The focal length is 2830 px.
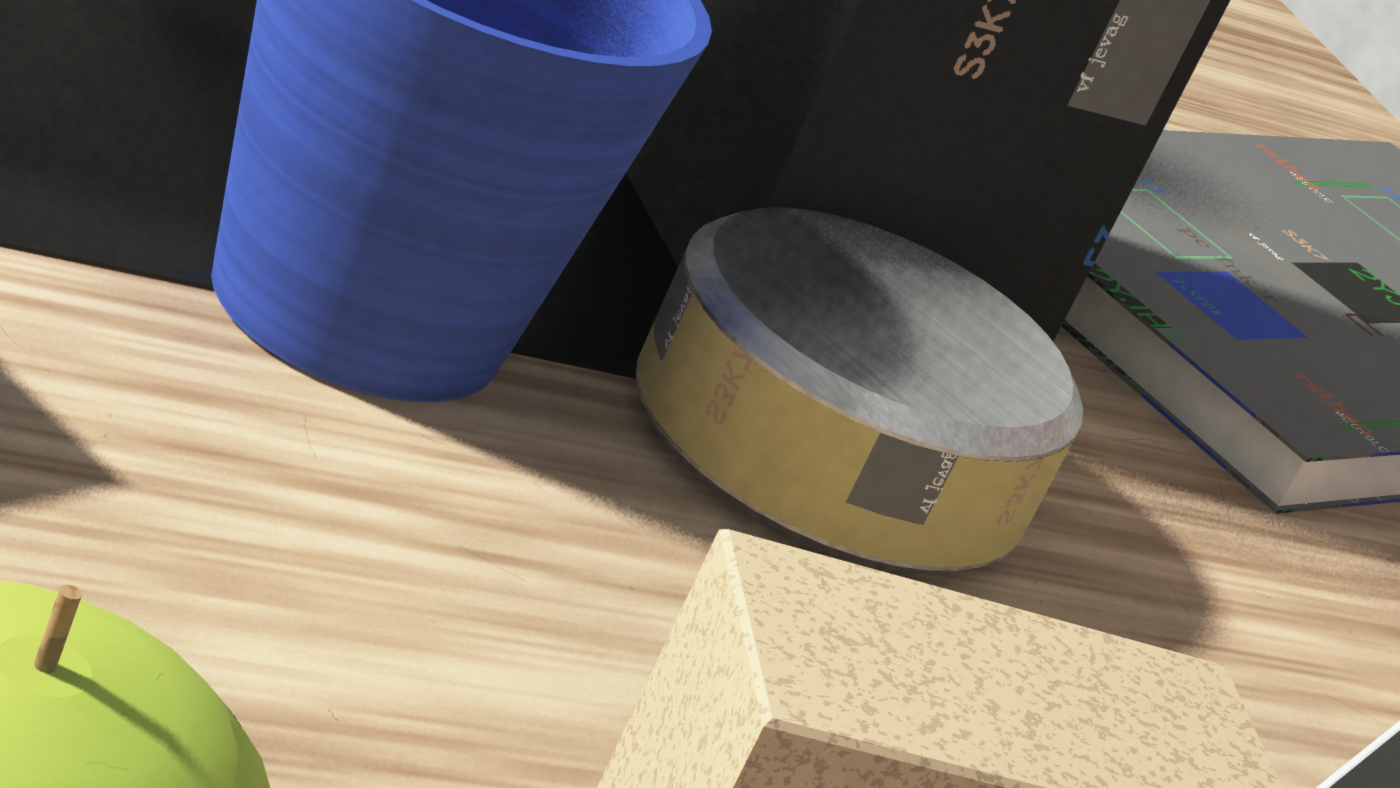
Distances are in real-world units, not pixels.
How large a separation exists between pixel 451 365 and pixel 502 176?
4.5 cm

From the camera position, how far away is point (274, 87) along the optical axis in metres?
0.499

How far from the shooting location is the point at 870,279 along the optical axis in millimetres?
564

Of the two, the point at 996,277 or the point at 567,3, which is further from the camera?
the point at 996,277

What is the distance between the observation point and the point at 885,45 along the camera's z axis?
0.572 m

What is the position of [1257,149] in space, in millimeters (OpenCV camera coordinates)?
(158, -69, 803)

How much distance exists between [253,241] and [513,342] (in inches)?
2.10

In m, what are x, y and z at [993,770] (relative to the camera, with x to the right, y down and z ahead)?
(0.032, 0.041, 0.312)

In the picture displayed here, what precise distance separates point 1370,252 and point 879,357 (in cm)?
27.5

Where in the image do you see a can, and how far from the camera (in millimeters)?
(857, 391), 520 millimeters

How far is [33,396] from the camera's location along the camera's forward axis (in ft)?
1.569

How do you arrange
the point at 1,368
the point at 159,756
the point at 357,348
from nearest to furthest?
1. the point at 159,756
2. the point at 1,368
3. the point at 357,348

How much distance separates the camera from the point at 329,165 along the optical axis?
49.5 cm

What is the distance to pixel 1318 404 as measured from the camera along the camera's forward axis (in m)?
0.657

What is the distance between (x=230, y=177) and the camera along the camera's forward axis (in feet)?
1.712

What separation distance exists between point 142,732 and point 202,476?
0.175 meters

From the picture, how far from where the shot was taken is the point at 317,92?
0.491 meters

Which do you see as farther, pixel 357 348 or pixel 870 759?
pixel 357 348
